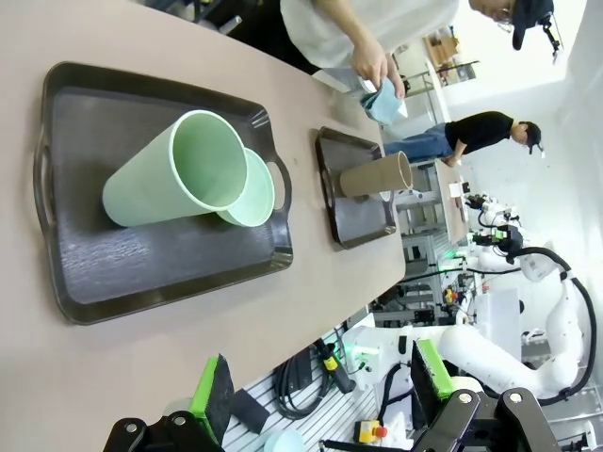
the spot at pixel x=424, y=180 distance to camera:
339.3 centimetres
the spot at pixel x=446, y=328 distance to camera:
93.4 centimetres
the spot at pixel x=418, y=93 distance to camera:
357.3 centimetres
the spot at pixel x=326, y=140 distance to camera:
80.0 centimetres
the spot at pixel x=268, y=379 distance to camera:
72.3 centimetres
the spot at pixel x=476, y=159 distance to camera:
400.8 centimetres
